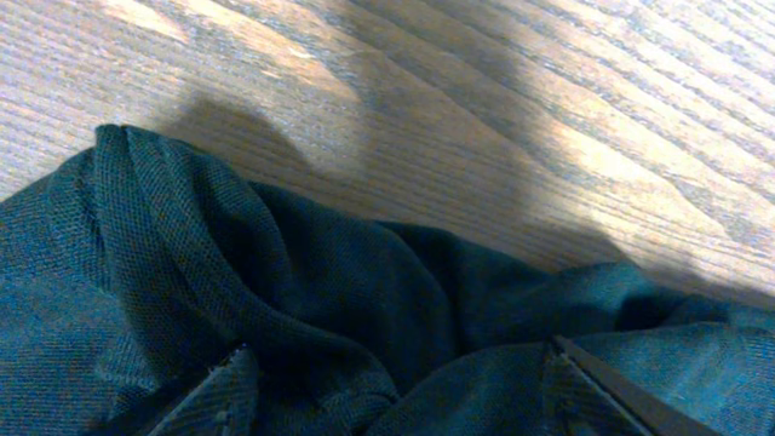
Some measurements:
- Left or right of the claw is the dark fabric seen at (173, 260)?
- left
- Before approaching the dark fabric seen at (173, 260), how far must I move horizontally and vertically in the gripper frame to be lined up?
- left: 5.1 centimeters, up: 2.2 centimeters
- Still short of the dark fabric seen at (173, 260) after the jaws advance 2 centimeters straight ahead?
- nope
